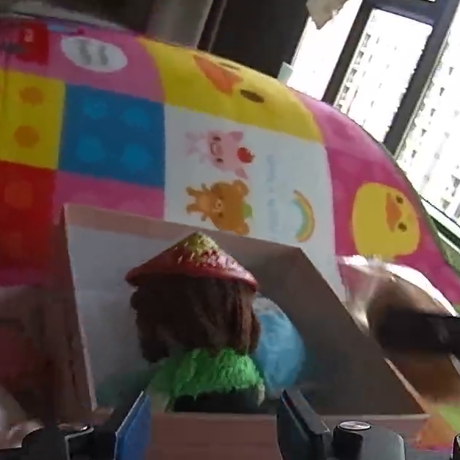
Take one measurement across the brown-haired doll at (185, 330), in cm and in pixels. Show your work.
Physical size ~ 6.6 cm
Edges: (139, 340), (254, 316)
Apparent size = sqrt((254 - 139)**2 + (340 - 316)**2) = 117 px
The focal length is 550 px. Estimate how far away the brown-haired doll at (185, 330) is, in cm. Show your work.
Distance = focal length * physical size / apparent size = 550 * 6.6 / 117 = 31.0 cm
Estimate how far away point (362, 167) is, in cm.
63.0
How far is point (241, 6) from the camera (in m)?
0.976
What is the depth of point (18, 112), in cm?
43.6
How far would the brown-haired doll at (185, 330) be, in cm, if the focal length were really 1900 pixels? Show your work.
Distance = focal length * physical size / apparent size = 1900 * 6.6 / 117 = 107.2 cm
